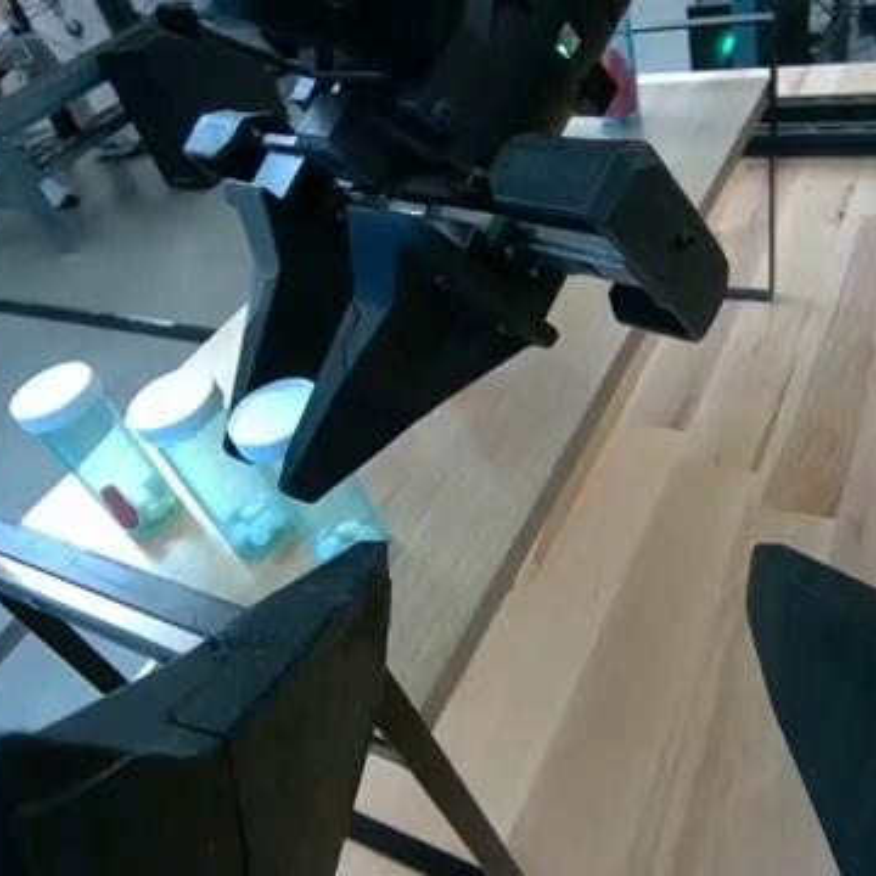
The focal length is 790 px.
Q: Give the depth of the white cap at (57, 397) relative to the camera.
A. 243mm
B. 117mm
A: A
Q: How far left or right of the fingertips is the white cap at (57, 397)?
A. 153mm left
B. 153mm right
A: A
